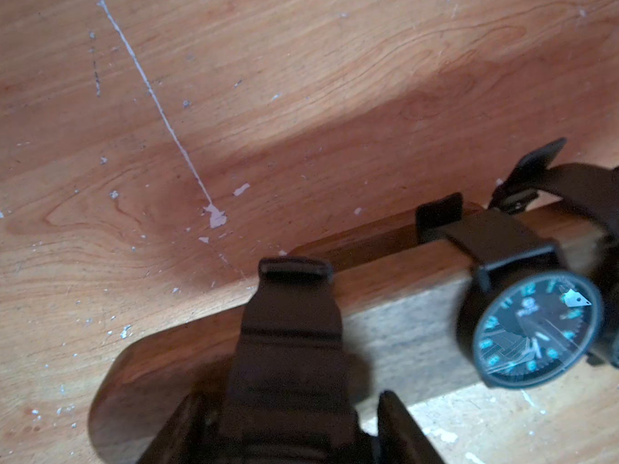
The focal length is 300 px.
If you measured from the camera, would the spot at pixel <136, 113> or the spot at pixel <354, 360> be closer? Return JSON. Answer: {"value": "spot at pixel <354, 360>"}
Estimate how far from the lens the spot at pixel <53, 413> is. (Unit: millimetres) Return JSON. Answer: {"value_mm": 170}
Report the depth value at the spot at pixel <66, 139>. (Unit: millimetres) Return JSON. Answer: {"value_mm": 157}
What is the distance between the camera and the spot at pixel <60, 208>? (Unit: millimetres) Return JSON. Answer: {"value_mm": 160}
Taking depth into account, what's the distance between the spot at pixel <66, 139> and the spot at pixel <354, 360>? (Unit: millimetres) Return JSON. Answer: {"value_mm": 180}
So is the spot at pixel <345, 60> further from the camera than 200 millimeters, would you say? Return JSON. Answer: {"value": false}
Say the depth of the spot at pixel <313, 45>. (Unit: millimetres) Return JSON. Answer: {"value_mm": 169}
